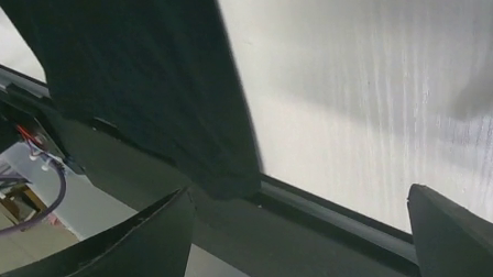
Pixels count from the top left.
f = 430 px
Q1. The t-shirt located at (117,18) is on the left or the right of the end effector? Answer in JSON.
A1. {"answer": "left"}

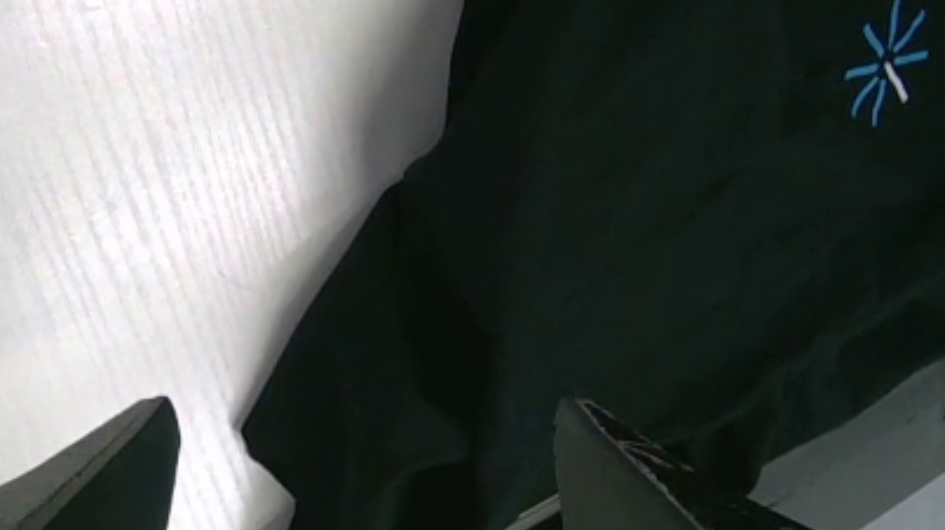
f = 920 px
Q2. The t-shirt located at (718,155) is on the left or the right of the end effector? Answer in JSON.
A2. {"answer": "right"}

